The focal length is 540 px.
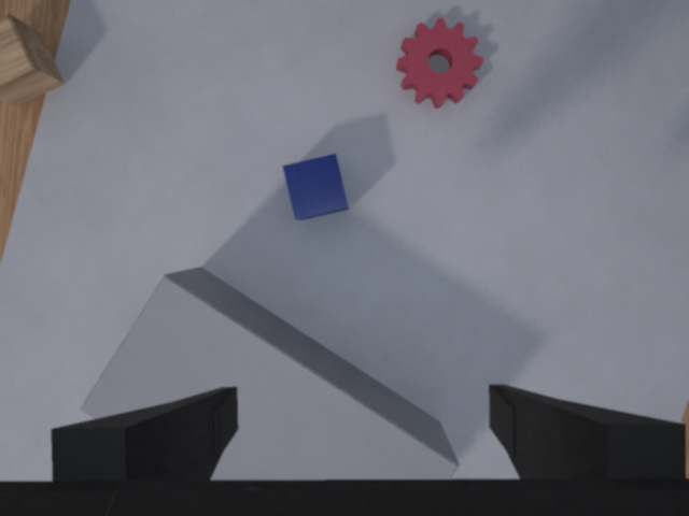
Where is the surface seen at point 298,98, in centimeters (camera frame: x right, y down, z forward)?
(-2.3, -7.9, 26.6)

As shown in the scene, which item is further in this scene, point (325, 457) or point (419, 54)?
point (419, 54)

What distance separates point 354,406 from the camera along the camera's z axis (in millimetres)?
219

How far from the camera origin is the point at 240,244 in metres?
0.270

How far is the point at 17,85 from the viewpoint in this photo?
25.0 cm

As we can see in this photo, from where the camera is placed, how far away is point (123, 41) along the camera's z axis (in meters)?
0.267

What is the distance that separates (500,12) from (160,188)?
18.9cm

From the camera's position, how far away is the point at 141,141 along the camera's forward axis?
26.9cm

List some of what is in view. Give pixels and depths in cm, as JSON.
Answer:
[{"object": "gear", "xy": [446, 47], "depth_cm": 25.5}, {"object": "cube", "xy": [25, 62], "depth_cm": 24.2}, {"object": "box", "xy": [279, 390], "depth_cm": 21.9}, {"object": "block", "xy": [315, 187], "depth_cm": 24.3}]

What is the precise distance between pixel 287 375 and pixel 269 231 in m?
0.081

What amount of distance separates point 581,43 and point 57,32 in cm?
25.9

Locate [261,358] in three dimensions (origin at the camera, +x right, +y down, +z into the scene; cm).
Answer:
(-3.4, 4.1, 21.9)

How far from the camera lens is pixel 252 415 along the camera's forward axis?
8.66 inches

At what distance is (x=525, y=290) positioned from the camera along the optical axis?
0.268 m

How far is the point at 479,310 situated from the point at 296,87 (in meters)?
0.143

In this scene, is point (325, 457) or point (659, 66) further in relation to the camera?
point (659, 66)

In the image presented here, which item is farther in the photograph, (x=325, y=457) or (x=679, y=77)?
(x=679, y=77)

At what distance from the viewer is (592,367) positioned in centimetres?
26.9
